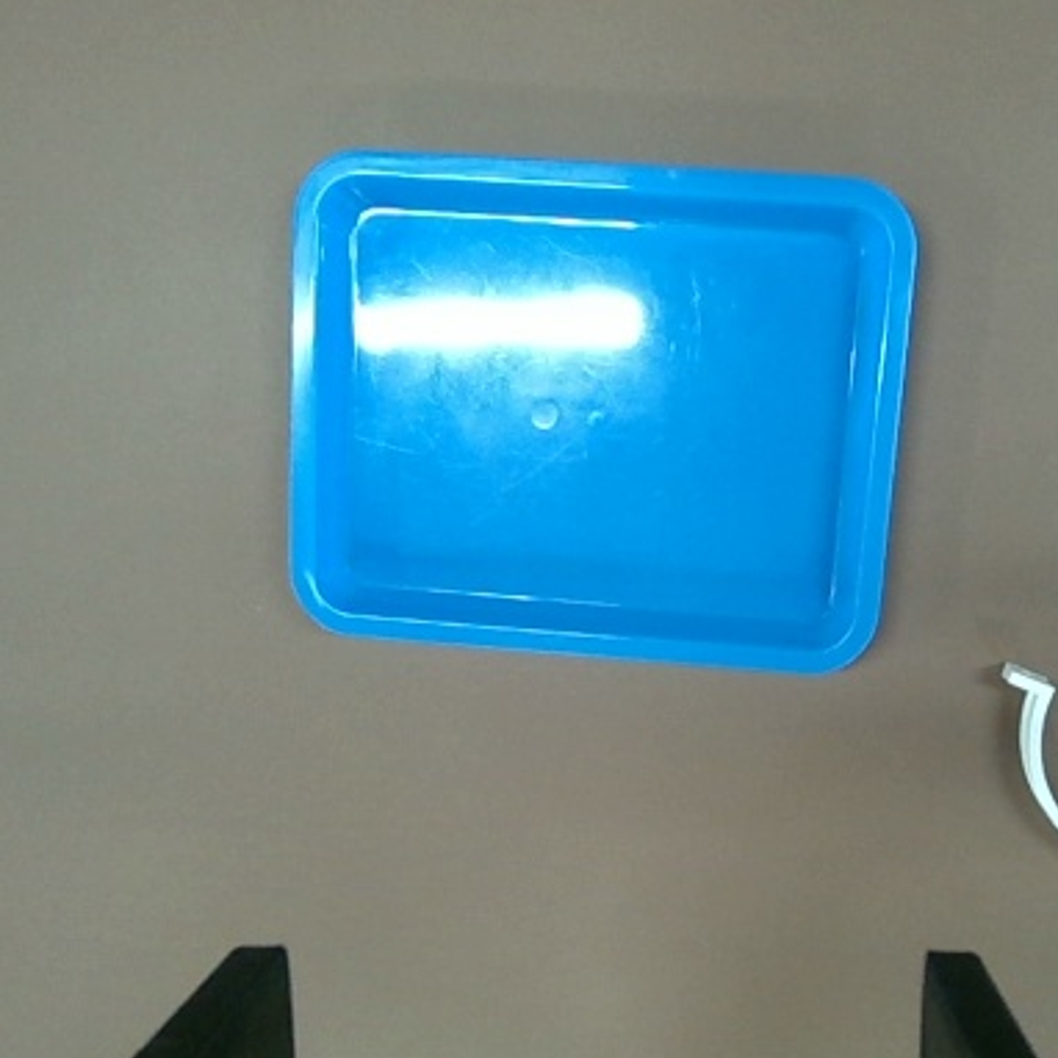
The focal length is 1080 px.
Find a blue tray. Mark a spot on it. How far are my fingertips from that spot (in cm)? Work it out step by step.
Where the fingertips would meet: pixel (606, 1013), depth ~ 16.4 cm
Blue tray: pixel (336, 402), depth ~ 61.1 cm
Forward = object depth - fingertip depth = 61.1 - 16.4 = 44.7 cm
Right of the fingertips ~ -18.2 cm
Down from the fingertips ~ -17.9 cm
Distance = sqrt(forward**2 + right**2 + down**2) = sqrt(44.7**2 + (-18.2)**2 + (-17.9)**2) = 51.5 cm
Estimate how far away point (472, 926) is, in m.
0.670
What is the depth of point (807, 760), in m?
0.638
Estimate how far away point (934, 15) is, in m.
0.563
